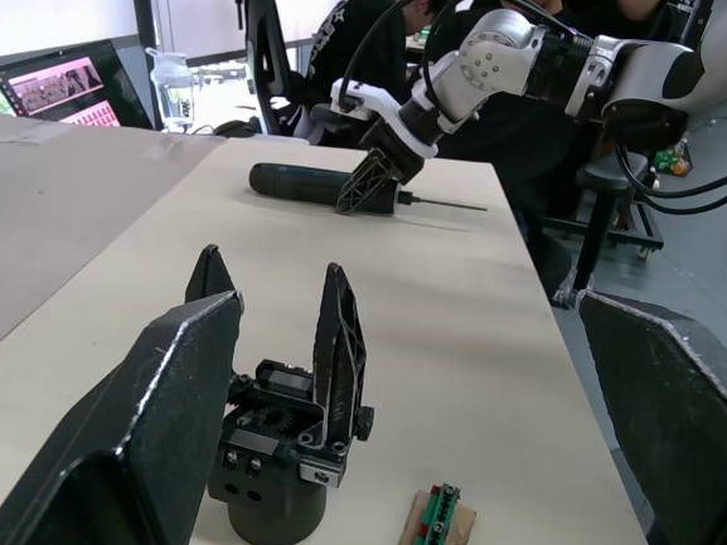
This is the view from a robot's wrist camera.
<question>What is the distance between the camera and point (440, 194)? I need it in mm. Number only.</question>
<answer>604</answer>
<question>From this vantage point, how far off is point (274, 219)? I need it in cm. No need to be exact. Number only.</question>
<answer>51</answer>
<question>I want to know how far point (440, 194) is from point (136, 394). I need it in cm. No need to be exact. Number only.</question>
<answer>56</answer>
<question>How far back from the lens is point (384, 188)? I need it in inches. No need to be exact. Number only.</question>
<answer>21</answer>
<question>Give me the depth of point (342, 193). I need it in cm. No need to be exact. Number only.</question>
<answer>54</answer>
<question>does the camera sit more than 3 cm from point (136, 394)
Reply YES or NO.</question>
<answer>YES.</answer>
